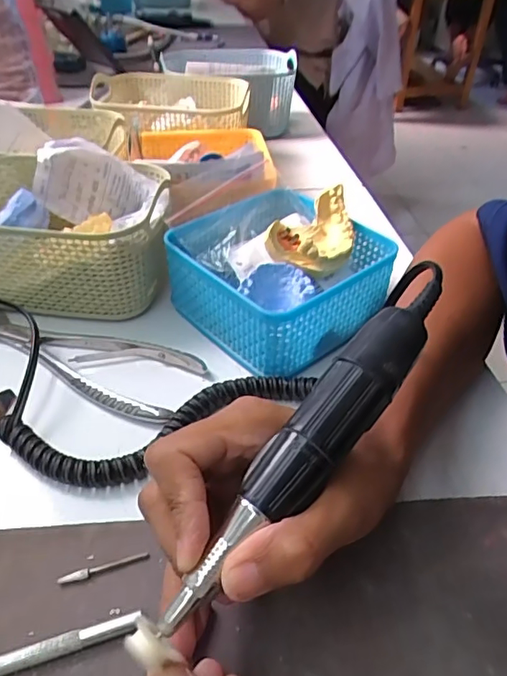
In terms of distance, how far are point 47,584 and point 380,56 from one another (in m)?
1.71

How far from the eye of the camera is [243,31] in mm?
1439

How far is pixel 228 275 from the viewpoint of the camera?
407mm

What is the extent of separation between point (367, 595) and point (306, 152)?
0.55 m

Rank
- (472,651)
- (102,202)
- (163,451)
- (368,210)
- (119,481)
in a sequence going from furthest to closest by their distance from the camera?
(368,210) → (102,202) → (119,481) → (472,651) → (163,451)

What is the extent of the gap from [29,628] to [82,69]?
0.91 m

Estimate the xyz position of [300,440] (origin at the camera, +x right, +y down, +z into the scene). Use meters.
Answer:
(0.018, 0.040, 0.205)

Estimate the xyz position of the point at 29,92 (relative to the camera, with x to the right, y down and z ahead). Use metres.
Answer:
(-0.288, -0.316, 0.676)

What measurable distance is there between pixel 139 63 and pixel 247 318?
87.3cm

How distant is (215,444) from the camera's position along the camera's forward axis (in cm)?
20.9

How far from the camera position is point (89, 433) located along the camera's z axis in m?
0.35

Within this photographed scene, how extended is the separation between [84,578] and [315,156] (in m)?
0.56

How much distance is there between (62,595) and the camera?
0.833 ft

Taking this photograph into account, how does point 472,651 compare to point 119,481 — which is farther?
point 119,481

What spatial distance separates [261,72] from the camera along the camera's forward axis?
626mm

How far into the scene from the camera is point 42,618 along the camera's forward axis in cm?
24.5

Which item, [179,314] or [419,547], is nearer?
[419,547]

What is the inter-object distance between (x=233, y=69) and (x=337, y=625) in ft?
1.93

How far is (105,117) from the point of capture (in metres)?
0.54

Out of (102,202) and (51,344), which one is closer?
(51,344)

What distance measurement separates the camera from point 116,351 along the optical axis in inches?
14.91

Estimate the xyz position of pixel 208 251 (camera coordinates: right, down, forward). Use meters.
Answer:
(-0.034, -0.065, 0.394)

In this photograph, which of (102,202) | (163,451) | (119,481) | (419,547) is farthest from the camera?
(102,202)
